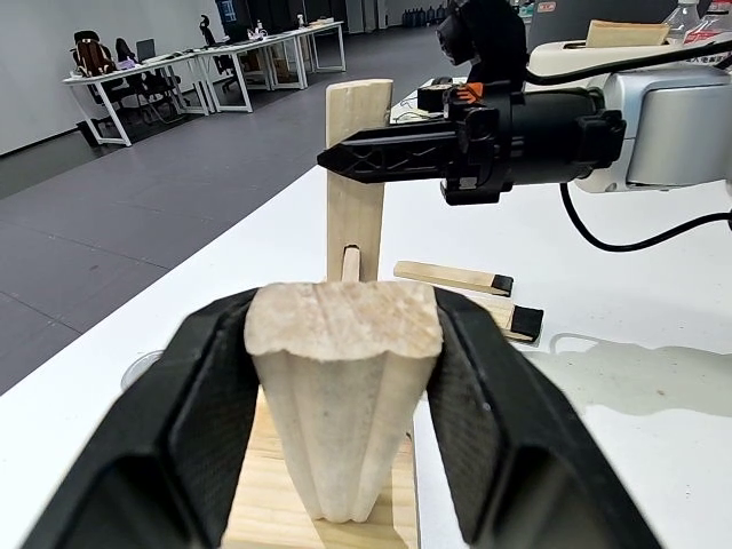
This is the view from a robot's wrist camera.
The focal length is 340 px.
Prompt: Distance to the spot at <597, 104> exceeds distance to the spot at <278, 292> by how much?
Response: Just about 11.7 cm.

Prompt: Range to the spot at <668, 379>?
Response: The spot at <668, 379> sits about 29.0 cm away.

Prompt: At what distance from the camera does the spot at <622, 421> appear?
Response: That's 26.8 cm.

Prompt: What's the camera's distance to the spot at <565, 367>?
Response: Approximately 31.1 cm.

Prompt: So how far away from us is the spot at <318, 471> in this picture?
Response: The spot at <318, 471> sits about 11.5 cm away.

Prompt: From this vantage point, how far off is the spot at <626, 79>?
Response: Somewhere near 19.4 cm.

